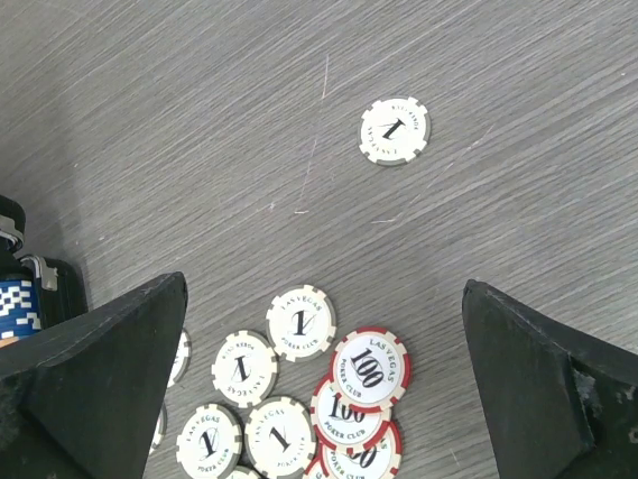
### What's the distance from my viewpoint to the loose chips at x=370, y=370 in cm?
23.1 centimeters

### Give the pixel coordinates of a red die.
Not found

